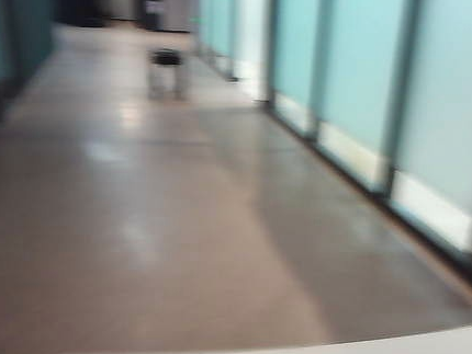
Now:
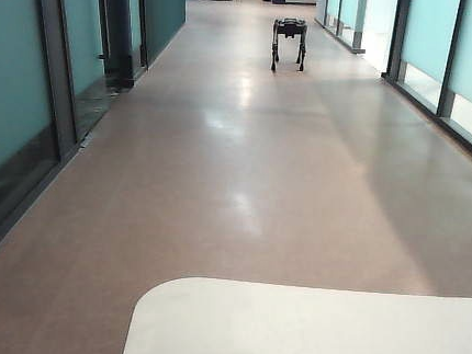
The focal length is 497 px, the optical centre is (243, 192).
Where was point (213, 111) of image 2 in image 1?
[92, 144]
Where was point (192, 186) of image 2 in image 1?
[74, 226]
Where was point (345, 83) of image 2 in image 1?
[226, 112]
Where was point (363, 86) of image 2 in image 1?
[241, 113]
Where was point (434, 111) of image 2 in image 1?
[305, 137]
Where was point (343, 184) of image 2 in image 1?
[228, 213]
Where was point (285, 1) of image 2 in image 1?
[160, 29]
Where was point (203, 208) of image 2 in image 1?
[87, 249]
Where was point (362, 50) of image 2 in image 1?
[237, 79]
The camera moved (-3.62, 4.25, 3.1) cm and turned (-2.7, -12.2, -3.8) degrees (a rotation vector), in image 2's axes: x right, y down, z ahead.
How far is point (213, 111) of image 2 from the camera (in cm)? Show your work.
In image 1: (92, 144)
Lens distortion: small
With the camera's turn undone = (92, 144) rotated by (2.7, 12.2, 3.8) degrees = (206, 116)
Disparity in x = 206 − 213 = -7 px, too small to triangulate
Depth ≈ 374.5 cm
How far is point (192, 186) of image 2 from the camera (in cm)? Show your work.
In image 1: (74, 226)
Lens distortion: small
With the camera's turn undone = (74, 226) rotated by (2.7, 12.2, 3.8) degrees = (185, 194)
Disparity in y = 194 − 186 = 8 px, too small to triangulate
Depth ≈ 250.9 cm
